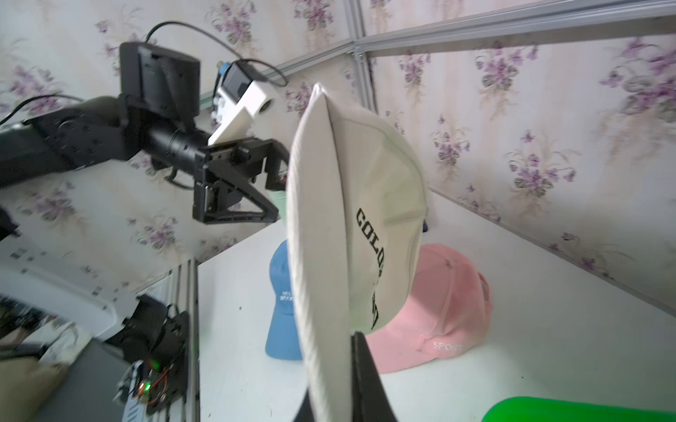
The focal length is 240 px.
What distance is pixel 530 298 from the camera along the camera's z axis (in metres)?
0.421

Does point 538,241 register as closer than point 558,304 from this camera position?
No

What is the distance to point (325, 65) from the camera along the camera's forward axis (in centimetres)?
74.0

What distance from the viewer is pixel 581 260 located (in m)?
0.463

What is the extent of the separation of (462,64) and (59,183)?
3.155ft

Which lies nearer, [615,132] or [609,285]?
[615,132]

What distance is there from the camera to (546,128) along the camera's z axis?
431 mm

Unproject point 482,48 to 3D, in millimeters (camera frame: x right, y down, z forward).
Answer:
(280, -298, 468)

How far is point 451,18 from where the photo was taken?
0.487m

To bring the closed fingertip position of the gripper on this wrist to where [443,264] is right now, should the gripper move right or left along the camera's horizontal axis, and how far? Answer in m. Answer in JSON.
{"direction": "right", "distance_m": 0.170}

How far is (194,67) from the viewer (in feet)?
0.869

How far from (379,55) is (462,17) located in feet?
0.980

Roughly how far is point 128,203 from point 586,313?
1.020 metres

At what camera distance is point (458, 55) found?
1.685 ft

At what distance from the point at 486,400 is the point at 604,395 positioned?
14.4 cm

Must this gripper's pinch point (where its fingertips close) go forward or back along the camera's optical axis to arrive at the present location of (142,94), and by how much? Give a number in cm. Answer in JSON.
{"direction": "forward", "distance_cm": 16.5}

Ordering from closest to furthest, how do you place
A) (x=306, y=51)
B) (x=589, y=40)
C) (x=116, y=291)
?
(x=589, y=40) < (x=116, y=291) < (x=306, y=51)

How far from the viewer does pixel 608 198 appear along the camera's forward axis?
15.49 inches

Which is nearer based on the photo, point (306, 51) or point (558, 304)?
point (558, 304)

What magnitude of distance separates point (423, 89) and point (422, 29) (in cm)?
15.1

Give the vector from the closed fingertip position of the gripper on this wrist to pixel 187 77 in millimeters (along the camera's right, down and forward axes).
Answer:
(-170, -188, 167)

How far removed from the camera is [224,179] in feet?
0.758

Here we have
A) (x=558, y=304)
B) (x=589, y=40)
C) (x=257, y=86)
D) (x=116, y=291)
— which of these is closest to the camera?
(x=257, y=86)

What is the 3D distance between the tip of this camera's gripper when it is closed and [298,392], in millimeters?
401

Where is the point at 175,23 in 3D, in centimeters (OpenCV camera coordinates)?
(-38.2, -40.4, 54.9)

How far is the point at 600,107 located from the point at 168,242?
3.349 ft

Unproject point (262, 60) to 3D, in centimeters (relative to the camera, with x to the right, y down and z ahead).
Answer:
(-21.6, -38.6, 65.7)
